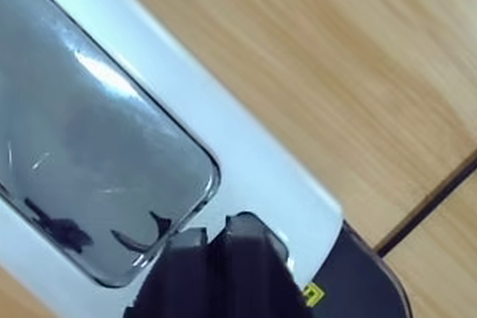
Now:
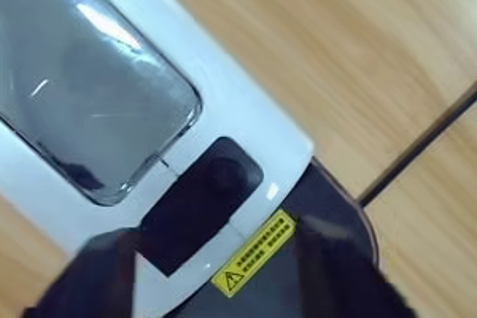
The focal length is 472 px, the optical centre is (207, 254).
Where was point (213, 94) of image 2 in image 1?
[232, 162]
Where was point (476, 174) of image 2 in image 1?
out of view
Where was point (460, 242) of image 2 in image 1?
out of view
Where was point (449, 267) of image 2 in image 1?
out of view
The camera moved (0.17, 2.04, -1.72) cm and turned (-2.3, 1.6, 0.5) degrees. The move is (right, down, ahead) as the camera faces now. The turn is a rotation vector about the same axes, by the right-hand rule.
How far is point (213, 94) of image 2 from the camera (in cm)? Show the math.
Same point in image 1: (232, 162)
Lens distortion: small
Corrected for the turn = (232, 162) rotated by (2.3, -1.6, -0.5) degrees = (218, 142)
Parallax in y = 142 − 94 = 48 px
Pixels from centre = 142 − 254 = -112 px
Depth = (focal length × move down − pixels from centre × move ahead) ÷ parallax = (472 × 2.04 − (-112) × (-1.72)) ÷ 48 = (962.88 − 192.64) ÷ 48 = 770.24 ÷ 48 = 16.0 cm
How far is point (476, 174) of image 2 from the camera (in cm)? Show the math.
Same point in image 1: out of view, so can't triangulate
Depth by eye ≈ 39.2 cm
